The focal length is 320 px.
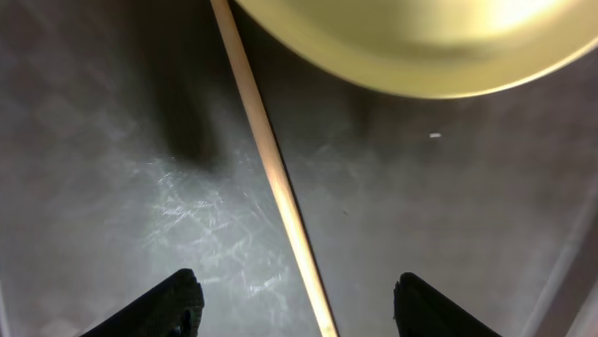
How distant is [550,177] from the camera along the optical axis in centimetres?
14.9

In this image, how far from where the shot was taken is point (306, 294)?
14.9 cm

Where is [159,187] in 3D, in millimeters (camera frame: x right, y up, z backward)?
(-52, -7, -121)

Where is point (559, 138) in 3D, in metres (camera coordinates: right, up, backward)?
(0.115, 0.013, -0.142)

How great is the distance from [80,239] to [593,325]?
0.942 ft

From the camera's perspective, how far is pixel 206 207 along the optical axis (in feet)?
0.415

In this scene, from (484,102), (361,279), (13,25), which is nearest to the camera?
(13,25)

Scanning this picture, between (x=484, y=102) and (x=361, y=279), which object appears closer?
(x=484, y=102)

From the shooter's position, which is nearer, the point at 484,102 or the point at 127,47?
the point at 127,47

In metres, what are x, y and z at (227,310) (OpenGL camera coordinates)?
(-0.032, -0.065, -0.146)

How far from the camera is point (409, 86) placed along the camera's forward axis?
113 millimetres

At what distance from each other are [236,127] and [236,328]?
0.316 ft

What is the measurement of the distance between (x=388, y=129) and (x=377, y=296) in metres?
0.084

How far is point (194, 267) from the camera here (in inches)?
5.33

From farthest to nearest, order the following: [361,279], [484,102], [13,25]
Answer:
1. [361,279]
2. [484,102]
3. [13,25]

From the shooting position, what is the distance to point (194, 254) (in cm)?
13.3

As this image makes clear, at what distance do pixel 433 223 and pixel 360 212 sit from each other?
0.037 meters

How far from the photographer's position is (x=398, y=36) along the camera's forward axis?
0.370 feet

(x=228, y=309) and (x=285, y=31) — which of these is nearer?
(x=285, y=31)

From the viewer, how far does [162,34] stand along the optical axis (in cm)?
10.4

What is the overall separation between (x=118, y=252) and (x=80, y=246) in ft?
0.045

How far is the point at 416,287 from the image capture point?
0.269 feet

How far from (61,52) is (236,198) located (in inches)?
2.94
